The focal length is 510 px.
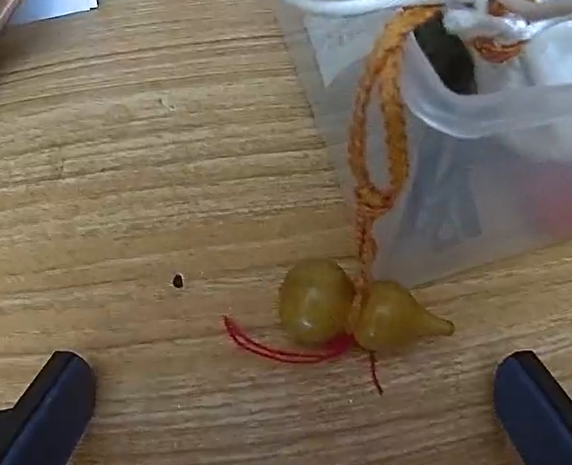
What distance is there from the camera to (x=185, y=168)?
0.486 feet

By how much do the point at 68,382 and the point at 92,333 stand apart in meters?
0.025

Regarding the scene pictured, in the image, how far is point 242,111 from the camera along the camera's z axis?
0.160 m

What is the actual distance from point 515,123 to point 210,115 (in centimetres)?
11.3

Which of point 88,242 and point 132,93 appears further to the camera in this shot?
point 132,93

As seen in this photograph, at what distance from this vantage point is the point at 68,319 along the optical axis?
0.407 ft

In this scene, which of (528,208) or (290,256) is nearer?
(528,208)

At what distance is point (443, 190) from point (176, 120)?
0.101m

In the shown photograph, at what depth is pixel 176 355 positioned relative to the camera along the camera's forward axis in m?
0.121

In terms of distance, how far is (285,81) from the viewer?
16.6 cm

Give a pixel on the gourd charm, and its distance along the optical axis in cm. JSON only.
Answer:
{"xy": [354, 314], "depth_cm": 11.3}

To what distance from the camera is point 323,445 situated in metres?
0.110

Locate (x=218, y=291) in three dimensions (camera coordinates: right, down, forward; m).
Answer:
(-0.017, 0.015, 0.129)

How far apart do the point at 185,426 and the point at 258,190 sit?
0.069 m

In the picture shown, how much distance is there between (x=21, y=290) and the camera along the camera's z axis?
0.128 metres

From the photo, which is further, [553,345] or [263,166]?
[263,166]

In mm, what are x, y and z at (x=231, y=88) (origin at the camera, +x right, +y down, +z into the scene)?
(-19, -48, 165)

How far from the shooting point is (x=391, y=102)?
68 mm
